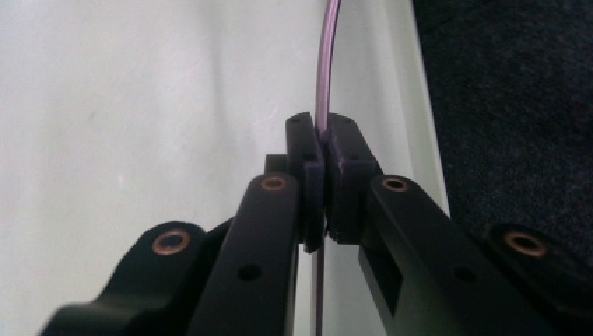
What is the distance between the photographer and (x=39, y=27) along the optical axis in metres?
0.169

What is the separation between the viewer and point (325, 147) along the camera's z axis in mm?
99

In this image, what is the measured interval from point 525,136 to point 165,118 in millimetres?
190

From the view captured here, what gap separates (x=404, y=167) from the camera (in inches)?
6.28

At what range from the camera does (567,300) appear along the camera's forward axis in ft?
0.168

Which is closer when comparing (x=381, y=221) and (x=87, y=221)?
(x=381, y=221)

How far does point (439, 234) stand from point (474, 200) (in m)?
0.142

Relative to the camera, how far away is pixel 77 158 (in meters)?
0.158

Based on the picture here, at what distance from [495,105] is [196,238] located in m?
0.168

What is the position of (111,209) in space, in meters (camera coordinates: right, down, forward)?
(-0.095, 0.021, 0.155)

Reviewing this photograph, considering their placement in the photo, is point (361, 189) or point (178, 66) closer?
point (361, 189)

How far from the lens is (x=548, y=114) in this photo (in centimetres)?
14.7

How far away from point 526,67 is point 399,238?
5.49 inches

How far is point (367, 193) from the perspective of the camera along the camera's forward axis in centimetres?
8.1

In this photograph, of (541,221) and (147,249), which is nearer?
(147,249)

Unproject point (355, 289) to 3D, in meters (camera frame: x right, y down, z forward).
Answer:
(0.029, 0.060, 0.150)

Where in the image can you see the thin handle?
[329,58]

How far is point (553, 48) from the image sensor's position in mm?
142
